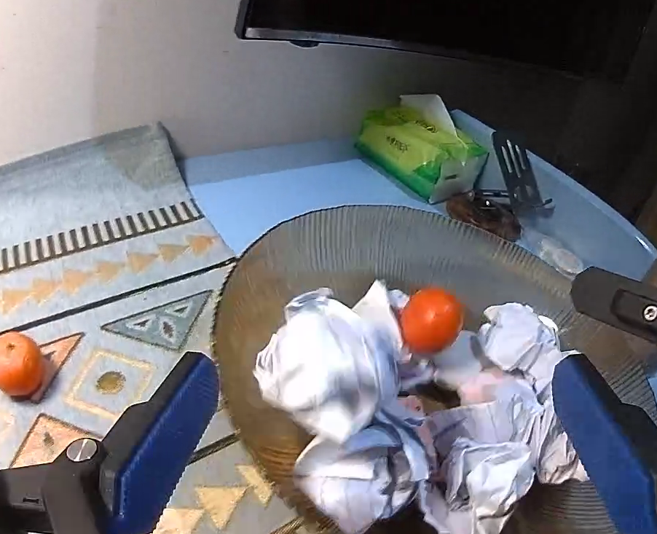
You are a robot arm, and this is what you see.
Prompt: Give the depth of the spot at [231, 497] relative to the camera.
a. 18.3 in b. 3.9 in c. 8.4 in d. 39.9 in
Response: c

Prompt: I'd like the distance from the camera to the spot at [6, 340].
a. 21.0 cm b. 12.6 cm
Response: a

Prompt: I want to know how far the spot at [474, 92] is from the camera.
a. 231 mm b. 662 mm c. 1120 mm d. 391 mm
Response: b

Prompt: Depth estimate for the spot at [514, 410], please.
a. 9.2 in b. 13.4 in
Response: a

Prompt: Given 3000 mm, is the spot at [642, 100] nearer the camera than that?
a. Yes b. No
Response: a

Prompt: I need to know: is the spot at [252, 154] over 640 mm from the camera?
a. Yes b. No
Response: b

